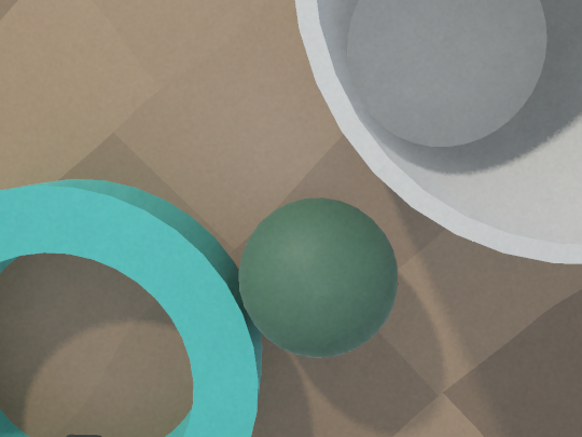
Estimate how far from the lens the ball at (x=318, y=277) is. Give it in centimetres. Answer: It's about 12.3 cm away.
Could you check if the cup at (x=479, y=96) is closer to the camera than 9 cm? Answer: No.
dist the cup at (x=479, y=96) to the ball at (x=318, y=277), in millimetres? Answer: My estimate is 75 mm.
